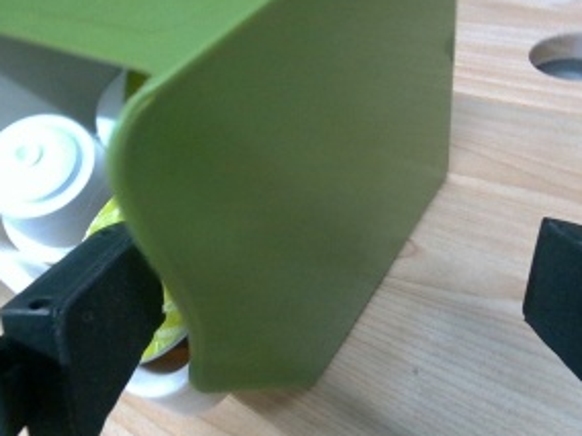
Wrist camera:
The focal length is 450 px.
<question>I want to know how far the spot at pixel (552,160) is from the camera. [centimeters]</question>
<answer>Depth: 20.6 centimeters.</answer>
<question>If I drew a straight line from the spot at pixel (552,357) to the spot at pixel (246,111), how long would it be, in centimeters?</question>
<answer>Straight line: 13.5 centimeters.</answer>
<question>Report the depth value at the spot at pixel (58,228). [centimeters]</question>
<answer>14.8 centimeters from the camera.</answer>
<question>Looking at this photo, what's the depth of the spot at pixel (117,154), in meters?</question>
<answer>0.065 meters, roughly.</answer>
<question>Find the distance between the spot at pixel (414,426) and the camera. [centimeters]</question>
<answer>Roughly 14.5 centimeters from the viewpoint.</answer>
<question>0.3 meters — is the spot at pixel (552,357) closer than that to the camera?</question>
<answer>Yes</answer>
